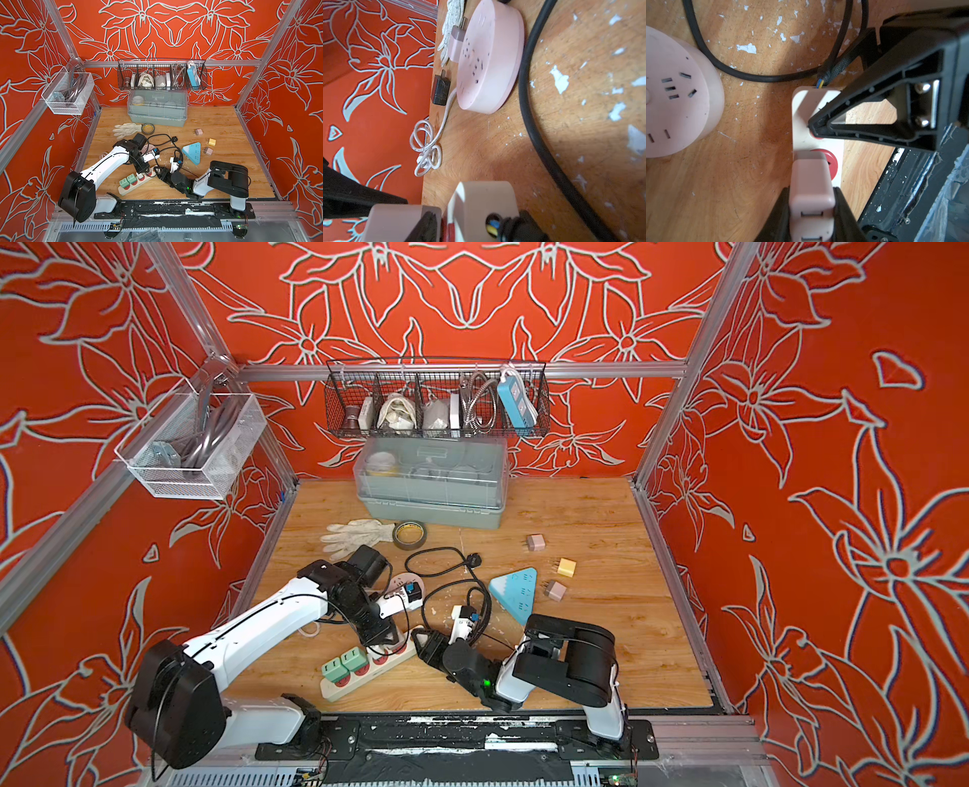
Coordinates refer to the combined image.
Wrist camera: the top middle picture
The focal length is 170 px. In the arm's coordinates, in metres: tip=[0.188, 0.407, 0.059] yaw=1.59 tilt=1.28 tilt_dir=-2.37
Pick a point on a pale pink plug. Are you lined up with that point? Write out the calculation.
Pale pink plug: pixel (392, 227)
Going straight down, the gripper lands at: (476, 219)
Offset right in the image ≈ -0.024 m
Offset up in the image ≈ -0.006 m
Image right, in the arm's axes = (cos(yaw), sin(yaw)) = (cos(1.59), sin(1.59)) = (-0.019, 1.000)
Image up, in the arm's axes = (-sin(yaw), cos(yaw)) = (-1.000, -0.019)
Move = offset right × image right + offset up × image up = -0.024 × (-0.019, 1.000) + (-0.006) × (-1.000, -0.019) = (0.006, -0.024) m
Target = tip + move = (0.188, 0.407) + (0.006, -0.024) = (0.194, 0.383) m
Distance to move = √(0.006² + (-0.024)²) = 0.025 m
Lined up (within 0.02 m)? 0.025 ≥ 0.02, so no
